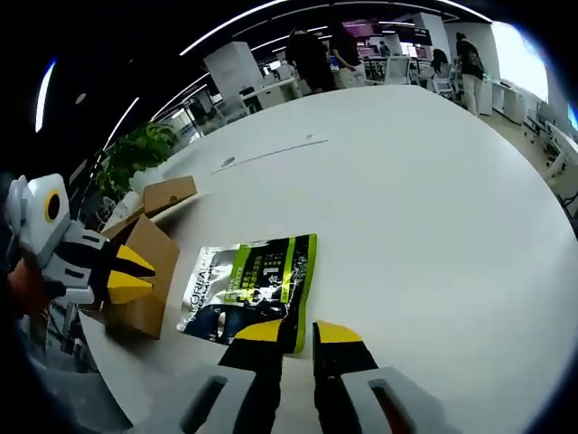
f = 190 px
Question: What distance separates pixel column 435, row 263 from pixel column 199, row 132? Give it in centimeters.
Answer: About 561.9 centimeters, straight-line.

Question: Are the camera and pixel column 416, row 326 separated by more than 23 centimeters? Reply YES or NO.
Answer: NO

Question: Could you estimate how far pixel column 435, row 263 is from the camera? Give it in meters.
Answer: 0.136 meters or so.

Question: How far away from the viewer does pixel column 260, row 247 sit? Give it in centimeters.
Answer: The camera is 21.4 centimeters from pixel column 260, row 247.

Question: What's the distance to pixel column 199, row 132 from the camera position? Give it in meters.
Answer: It's roughly 4.174 meters from the lens.

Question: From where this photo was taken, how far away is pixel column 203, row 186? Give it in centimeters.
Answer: Depth: 40.5 centimeters.

